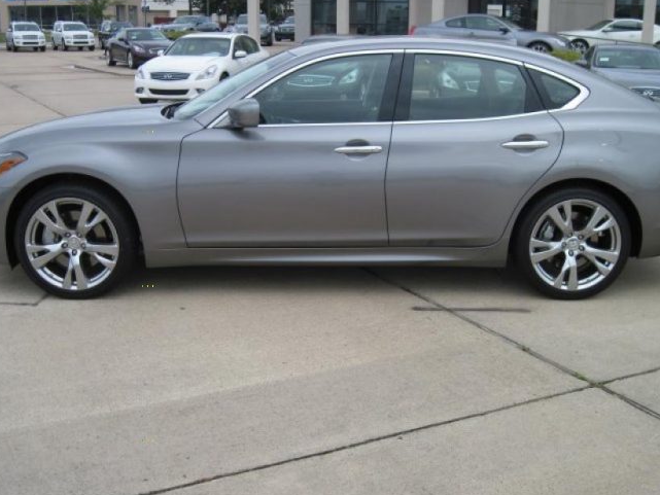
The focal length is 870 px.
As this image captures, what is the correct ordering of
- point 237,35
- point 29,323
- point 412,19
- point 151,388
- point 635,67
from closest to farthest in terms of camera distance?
point 151,388
point 29,323
point 635,67
point 237,35
point 412,19

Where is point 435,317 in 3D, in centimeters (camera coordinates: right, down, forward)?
(64, 43, 531)

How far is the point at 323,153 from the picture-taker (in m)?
5.42

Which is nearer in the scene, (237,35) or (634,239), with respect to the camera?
(634,239)

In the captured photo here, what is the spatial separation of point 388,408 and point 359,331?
1008 mm

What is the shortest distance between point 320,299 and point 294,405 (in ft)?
5.22

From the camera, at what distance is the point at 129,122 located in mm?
5672

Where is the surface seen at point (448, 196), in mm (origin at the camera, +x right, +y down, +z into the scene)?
(746, -324, 5442)

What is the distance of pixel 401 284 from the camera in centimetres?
597

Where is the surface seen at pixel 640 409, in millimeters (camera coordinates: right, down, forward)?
(1472, 765, 4088)

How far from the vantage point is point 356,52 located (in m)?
5.60

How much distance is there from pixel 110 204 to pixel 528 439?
3027mm

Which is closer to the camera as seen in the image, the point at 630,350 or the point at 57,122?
the point at 630,350

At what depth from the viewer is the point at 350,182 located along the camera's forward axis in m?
5.42

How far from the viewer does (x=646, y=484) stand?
3441 millimetres

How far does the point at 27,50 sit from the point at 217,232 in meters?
49.8

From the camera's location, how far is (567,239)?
5551 mm

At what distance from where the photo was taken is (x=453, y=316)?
534 centimetres

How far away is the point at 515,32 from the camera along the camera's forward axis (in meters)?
27.9

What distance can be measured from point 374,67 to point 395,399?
2.37 m

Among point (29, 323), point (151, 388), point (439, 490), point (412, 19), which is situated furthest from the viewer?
point (412, 19)

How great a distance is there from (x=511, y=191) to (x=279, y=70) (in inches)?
65.7
